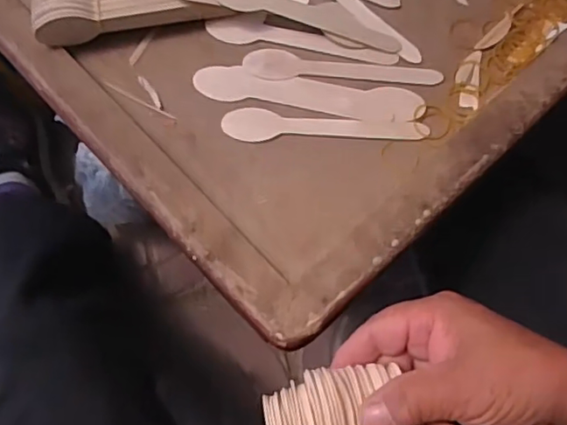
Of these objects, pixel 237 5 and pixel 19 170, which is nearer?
pixel 237 5

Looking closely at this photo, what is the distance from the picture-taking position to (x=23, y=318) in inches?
19.98

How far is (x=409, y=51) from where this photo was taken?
0.468m

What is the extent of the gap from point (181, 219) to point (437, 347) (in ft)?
0.668

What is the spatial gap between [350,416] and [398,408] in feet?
0.086

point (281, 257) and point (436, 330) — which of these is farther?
point (281, 257)

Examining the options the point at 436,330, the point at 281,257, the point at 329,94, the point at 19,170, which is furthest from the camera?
the point at 19,170

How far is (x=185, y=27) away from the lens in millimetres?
481

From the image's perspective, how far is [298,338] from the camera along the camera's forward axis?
0.383 m

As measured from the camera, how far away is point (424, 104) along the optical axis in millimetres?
447

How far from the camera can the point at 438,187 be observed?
41.3 cm

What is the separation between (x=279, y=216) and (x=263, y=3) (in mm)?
175

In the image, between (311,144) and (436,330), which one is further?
(311,144)

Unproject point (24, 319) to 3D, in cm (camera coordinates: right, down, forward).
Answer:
(-22.0, 9.1, 50.6)

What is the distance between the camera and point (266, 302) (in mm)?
390

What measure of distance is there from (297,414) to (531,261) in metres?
0.265

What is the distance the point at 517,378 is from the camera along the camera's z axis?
26.3cm

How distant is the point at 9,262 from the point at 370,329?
1.373 feet

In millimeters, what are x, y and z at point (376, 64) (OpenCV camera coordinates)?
(75, -119, 465)

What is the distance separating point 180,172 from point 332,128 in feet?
0.390

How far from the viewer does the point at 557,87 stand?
1.438 ft

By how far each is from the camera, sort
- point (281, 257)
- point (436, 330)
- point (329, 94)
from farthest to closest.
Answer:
point (329, 94) > point (281, 257) > point (436, 330)

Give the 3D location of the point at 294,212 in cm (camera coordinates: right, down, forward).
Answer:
(0.8, 0.0, 42.5)
